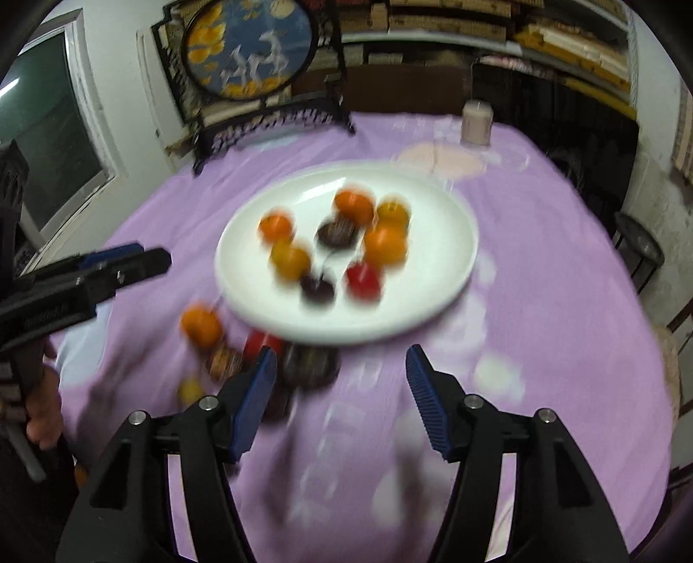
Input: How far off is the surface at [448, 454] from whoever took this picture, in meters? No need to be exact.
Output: approximately 0.06 meters
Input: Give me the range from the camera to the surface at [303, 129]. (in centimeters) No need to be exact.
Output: approximately 57 centimeters
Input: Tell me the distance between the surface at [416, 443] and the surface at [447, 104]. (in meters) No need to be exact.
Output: approximately 1.26 meters
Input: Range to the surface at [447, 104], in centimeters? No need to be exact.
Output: approximately 92 centimeters
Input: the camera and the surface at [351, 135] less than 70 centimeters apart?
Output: yes
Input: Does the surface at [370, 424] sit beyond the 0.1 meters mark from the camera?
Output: yes
